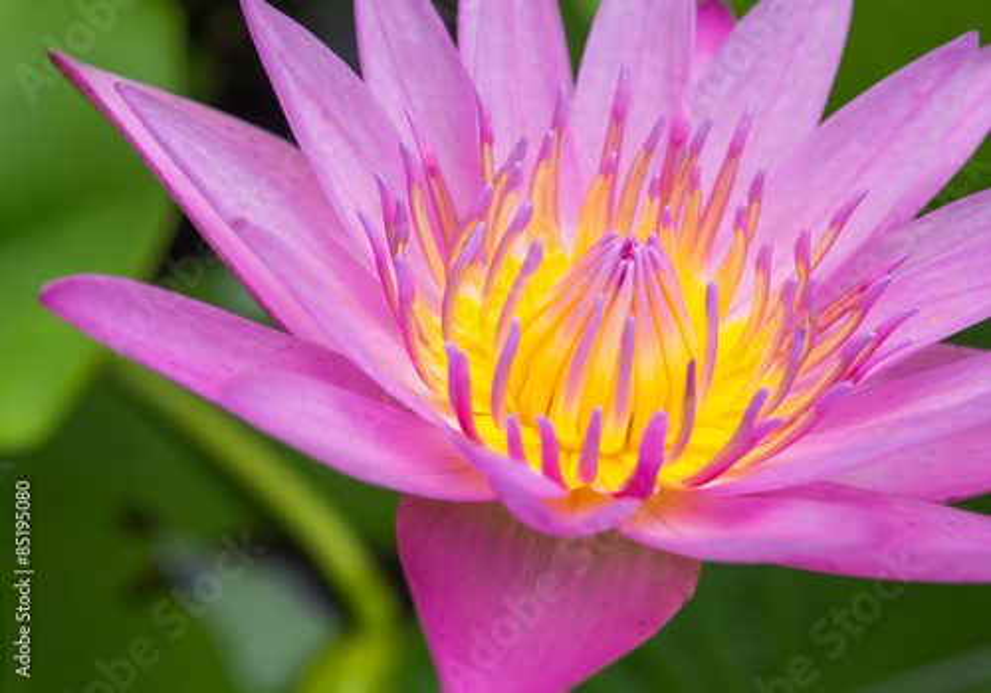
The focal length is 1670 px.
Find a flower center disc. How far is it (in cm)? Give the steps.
Position in the image: (617, 313)
Opposite edges: (371, 242), (859, 373)
Size in the image = sqrt((859 - 371)^2 + (373 - 242)^2) = 505 px
Physical size ≈ 4.1 cm
Distance = focal length * physical size / size in the image = 1670 * 4.1 / 505 = 13.6 cm
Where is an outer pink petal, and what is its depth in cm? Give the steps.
Position in the image: (189, 335)
Opposite edges: (42, 296), (383, 395)
Size in the image = sqrt((383 - 42)^2 + (395 - 296)^2) = 355 px
Physical size ≈ 2.6 cm
Distance = focal length * physical size / size in the image = 1670 * 2.6 / 355 = 12.2 cm
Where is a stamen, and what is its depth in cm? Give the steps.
Position in the image: (722, 191)
Opposite edges: (696, 270), (752, 103)
Size in the image = sqrt((752 - 696)^2 + (270 - 103)^2) = 176 px
Physical size ≈ 1.5 cm
Distance = focal length * physical size / size in the image = 1670 * 1.5 / 176 = 14.2 cm
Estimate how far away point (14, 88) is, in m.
0.167
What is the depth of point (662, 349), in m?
0.134
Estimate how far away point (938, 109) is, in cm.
13.8
